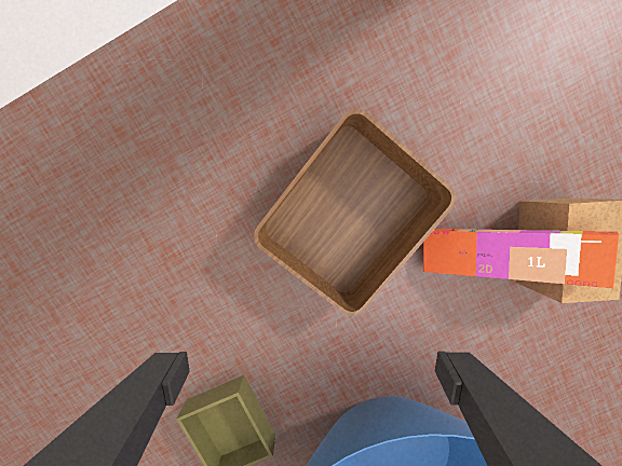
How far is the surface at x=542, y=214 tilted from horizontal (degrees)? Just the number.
90
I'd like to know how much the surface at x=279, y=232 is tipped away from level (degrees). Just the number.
0
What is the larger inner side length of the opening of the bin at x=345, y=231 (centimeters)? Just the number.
13
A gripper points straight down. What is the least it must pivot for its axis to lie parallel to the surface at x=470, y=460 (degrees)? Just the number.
25
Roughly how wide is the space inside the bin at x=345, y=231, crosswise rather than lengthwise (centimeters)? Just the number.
11
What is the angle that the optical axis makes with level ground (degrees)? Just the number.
83
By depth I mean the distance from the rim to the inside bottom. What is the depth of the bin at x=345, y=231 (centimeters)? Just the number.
6
